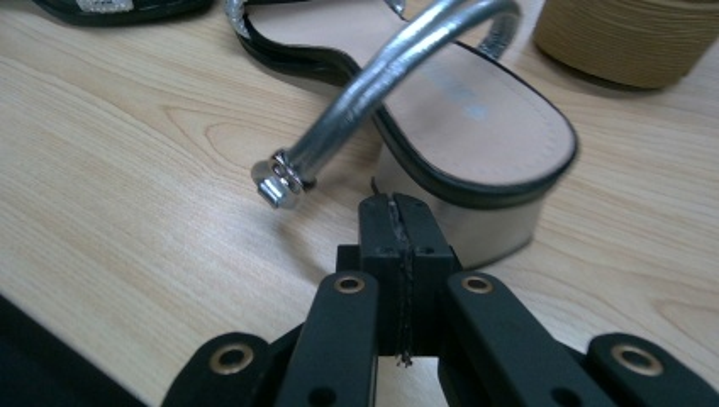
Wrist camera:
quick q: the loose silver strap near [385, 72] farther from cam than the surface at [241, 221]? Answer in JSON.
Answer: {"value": false}
